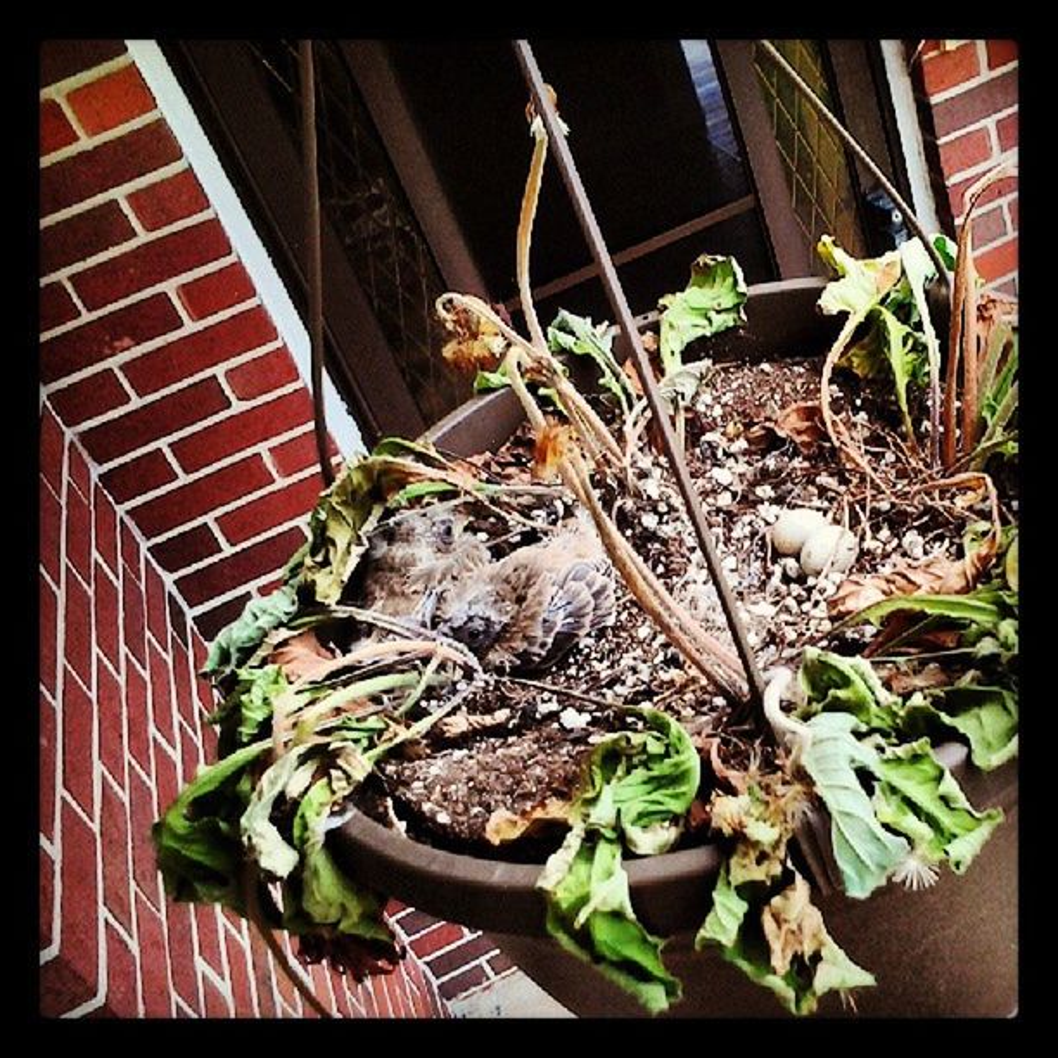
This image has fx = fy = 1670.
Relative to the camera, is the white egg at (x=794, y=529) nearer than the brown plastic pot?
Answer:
No
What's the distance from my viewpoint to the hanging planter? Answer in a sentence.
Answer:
I'd estimate 0.574 meters.
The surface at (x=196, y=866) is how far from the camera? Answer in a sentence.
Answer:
The surface at (x=196, y=866) sits about 0.619 meters away.
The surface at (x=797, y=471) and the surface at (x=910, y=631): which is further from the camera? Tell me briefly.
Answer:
Probably the surface at (x=797, y=471).
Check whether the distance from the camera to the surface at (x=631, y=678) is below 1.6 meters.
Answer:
Yes
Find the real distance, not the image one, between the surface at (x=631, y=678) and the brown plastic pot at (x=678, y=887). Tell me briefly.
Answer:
About 0.123 meters, straight-line.
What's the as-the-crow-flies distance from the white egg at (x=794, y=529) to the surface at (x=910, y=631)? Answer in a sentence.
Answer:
They're about 0.091 meters apart.
